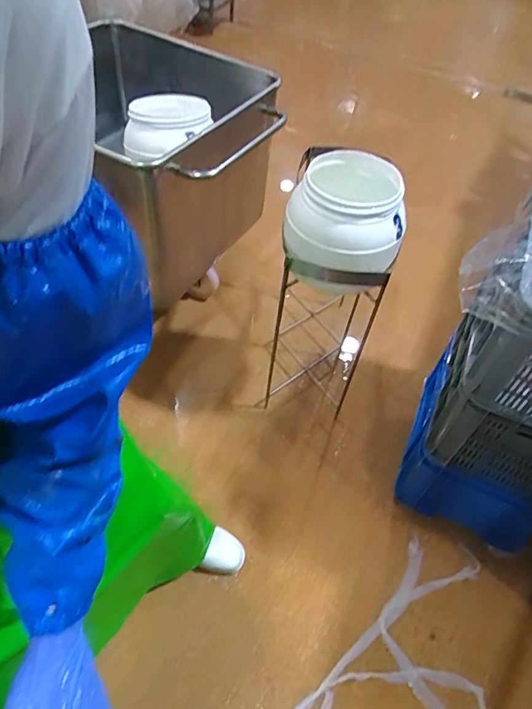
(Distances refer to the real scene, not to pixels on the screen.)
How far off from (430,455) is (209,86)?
121.5 centimetres

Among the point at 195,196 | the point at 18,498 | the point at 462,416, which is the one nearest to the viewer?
the point at 18,498

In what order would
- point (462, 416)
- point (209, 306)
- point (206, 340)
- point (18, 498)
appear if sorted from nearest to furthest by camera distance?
1. point (18, 498)
2. point (462, 416)
3. point (206, 340)
4. point (209, 306)

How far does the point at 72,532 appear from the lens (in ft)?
1.27

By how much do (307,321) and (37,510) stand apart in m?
1.42

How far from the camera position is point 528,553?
1.24 meters

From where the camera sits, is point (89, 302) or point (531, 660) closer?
point (89, 302)

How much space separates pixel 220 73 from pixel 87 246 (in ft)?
4.40

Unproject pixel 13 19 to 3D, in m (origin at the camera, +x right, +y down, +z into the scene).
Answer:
(-0.090, -0.120, 0.172)

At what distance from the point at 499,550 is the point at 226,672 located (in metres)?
0.75

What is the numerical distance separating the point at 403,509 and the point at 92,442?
1123mm

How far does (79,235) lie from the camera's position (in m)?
0.28

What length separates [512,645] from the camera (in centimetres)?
112.5

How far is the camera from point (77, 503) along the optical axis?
1.283ft

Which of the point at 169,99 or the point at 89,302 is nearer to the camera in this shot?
the point at 89,302

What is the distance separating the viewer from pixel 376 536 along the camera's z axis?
1.28 metres

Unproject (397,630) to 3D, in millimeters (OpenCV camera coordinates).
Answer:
(308, 647, 1129)

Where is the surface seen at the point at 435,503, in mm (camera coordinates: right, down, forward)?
(448, 393, 1268)

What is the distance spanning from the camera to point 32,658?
15.14 inches

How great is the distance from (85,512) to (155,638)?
87.3 centimetres

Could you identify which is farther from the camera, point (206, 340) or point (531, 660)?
point (206, 340)

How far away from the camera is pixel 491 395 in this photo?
37.13 inches

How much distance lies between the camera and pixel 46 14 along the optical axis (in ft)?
0.60
